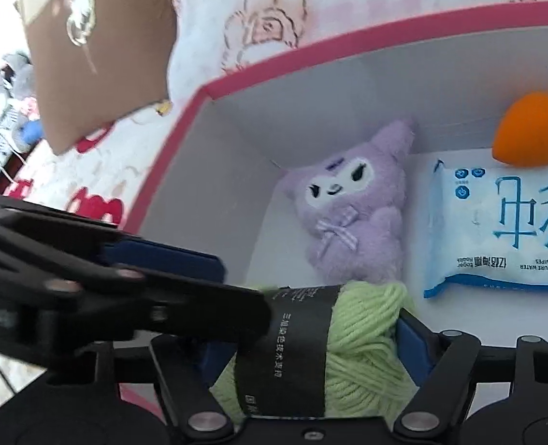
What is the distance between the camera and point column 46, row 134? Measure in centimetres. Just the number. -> 77
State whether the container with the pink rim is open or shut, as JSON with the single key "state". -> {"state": "open"}
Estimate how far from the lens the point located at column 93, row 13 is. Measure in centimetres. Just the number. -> 43
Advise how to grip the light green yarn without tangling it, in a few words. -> Grip gently around its black band.
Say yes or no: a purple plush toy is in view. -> Yes.
